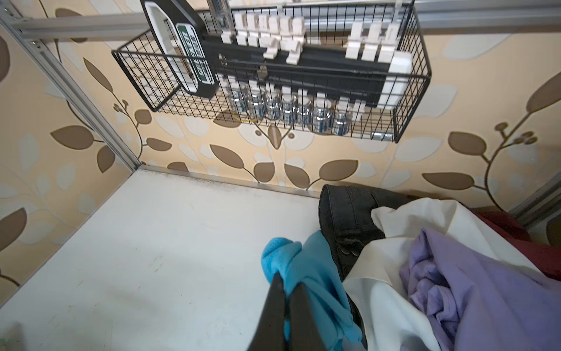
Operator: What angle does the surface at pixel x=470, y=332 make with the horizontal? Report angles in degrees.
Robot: 22 degrees
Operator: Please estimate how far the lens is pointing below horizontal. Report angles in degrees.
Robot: 47 degrees
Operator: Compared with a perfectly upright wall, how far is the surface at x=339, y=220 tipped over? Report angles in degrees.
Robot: 54 degrees
